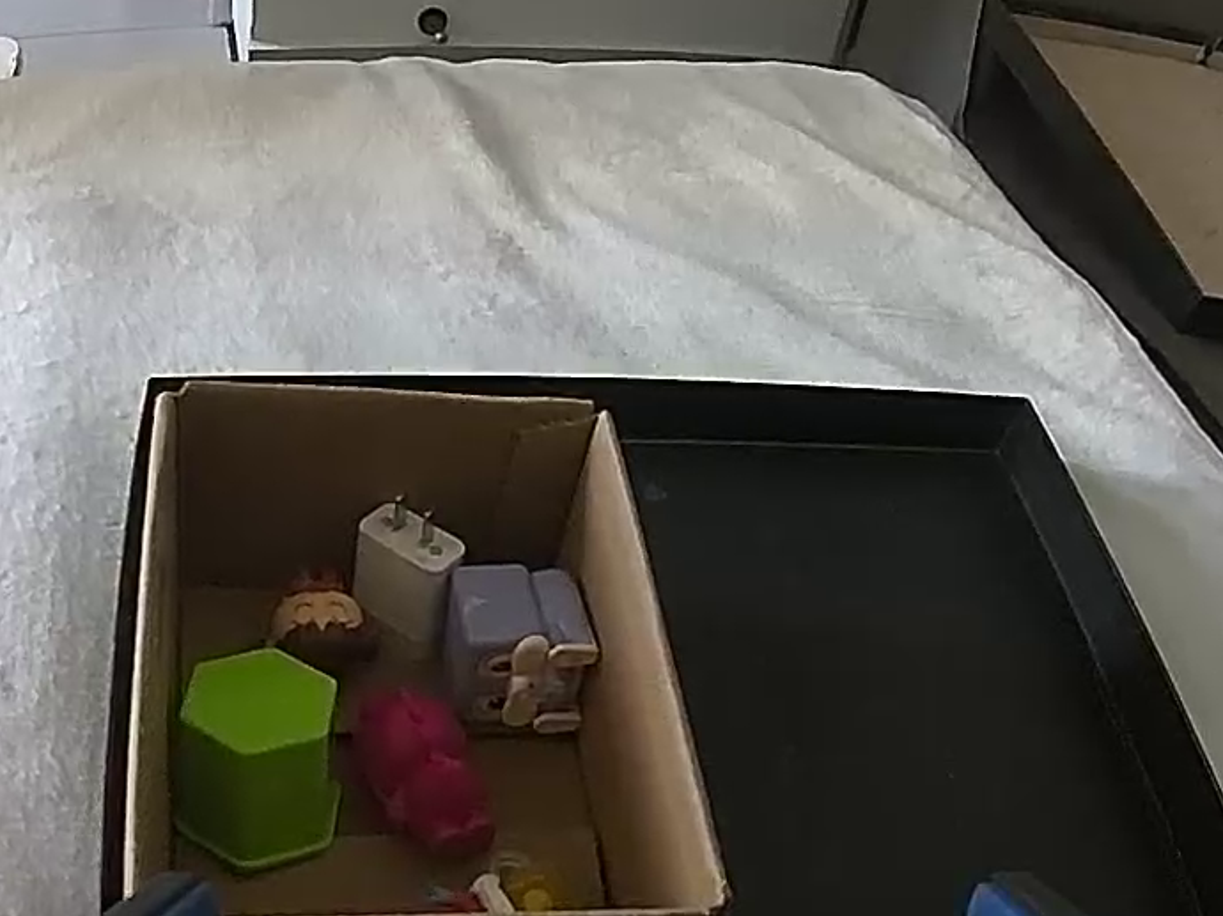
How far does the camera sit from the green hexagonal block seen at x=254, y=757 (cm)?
about 36.3cm
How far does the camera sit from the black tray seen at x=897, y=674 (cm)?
about 50.6cm
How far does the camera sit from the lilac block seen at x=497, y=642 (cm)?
about 41.5cm
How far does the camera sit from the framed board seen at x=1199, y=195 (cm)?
about 86.6cm
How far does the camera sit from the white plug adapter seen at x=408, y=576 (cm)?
about 43.5cm
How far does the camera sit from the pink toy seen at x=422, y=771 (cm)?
about 39.6cm
